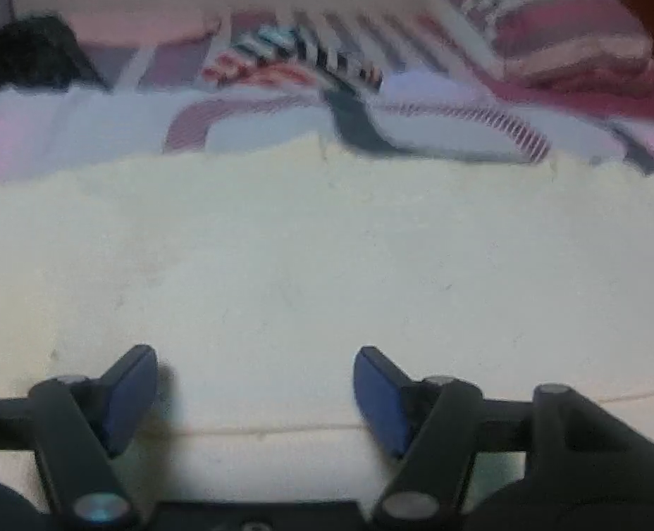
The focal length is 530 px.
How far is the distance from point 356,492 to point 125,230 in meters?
0.150

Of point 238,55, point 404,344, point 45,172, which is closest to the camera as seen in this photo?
point 404,344

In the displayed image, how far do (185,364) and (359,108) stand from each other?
0.785 ft

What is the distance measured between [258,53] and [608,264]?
687mm

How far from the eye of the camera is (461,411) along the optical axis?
0.312 ft

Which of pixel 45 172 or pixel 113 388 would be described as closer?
pixel 113 388

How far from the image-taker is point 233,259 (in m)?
0.212

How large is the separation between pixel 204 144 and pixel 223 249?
105 mm

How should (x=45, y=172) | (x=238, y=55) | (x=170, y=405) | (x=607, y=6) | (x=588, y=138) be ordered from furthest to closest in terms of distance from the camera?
(x=607, y=6) > (x=238, y=55) > (x=588, y=138) > (x=45, y=172) > (x=170, y=405)

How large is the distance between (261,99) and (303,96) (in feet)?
0.102

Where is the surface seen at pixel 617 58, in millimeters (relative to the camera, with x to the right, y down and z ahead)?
(771, -511, 1124)

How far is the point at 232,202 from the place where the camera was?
0.244 meters

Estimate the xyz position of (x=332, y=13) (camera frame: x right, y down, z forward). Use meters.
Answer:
(0.038, -0.847, 1.616)

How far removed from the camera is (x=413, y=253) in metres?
0.226

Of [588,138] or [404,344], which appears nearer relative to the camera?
[404,344]

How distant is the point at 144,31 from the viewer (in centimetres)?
134.8

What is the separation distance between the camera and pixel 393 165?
285mm

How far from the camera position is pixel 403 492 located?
0.220 feet

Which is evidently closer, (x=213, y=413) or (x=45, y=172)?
(x=213, y=413)

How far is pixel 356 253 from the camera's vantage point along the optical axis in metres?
0.223

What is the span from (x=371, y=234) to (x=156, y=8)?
165.9 centimetres

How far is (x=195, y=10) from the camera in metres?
1.538

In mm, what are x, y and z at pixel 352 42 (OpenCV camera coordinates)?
(84, -619, 1365)
